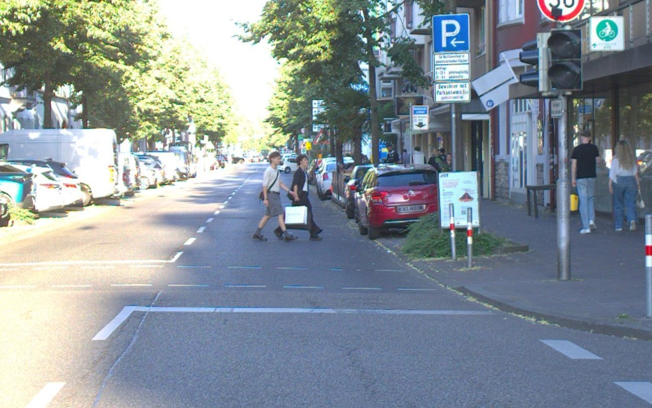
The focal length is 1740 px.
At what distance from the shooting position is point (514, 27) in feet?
161

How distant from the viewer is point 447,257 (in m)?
27.3

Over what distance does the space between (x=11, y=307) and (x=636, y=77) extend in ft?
54.9

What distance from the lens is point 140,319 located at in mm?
16558

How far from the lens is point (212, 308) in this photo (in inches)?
704

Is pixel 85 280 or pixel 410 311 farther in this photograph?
pixel 85 280

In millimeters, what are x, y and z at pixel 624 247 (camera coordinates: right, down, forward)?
(4685, 683, 27567)

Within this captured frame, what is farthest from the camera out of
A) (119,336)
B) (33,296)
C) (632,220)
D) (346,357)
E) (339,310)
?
(632,220)

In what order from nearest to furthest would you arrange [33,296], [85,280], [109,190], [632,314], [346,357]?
[346,357] → [632,314] → [33,296] → [85,280] → [109,190]

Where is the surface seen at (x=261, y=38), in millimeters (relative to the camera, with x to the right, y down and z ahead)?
(-1921, -4940, 52179)

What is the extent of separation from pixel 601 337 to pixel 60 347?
4.81m

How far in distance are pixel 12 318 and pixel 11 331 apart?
137cm

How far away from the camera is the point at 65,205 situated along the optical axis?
1854 inches

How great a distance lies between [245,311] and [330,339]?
2.87 metres

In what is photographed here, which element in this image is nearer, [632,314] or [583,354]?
[583,354]

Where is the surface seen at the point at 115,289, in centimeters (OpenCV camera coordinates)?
(-244, 99, 2013)

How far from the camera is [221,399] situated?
1093cm

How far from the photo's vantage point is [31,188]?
1741 inches

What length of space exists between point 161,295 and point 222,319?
286 cm

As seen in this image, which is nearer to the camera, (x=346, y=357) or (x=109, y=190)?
(x=346, y=357)

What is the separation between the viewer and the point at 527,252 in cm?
2744

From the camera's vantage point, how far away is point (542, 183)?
159 feet

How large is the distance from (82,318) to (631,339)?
5.13 metres
